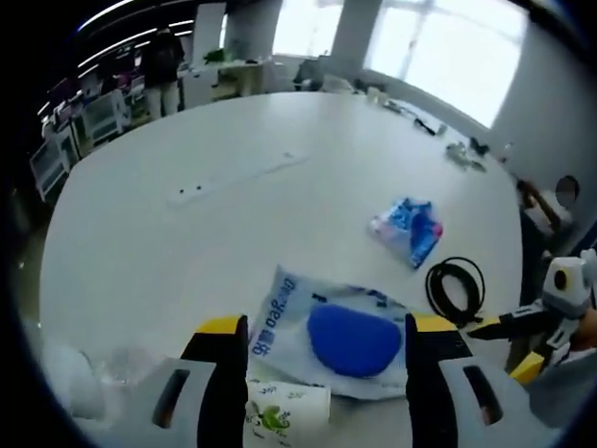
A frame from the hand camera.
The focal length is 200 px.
### Now find how far pixel x=167, y=248 is from pixel x=451, y=110. Report lengths in centimeters. A rough figure will do. Leave out the unit.
244

### I'd like the distance from the camera to pixel x=297, y=127. Report lengths in centimeters. A rough figure will do. Leave out the unit.
55

### What's the distance from my viewpoint to the blue lid seen at x=354, y=341 in centimeters? A rough figure will do. Leave out the unit.
18

### Distance from camera: which is greater, pixel x=451, y=110 or the white table seen at x=233, y=146?
pixel x=451, y=110

### Which is nearer in depth, pixel x=250, y=362 or pixel x=441, y=242?
pixel x=250, y=362

### Please report the distance between the lens and pixel x=167, y=248. Report lengths in centimeters. A rough figure will do. Leave out the unit.
25

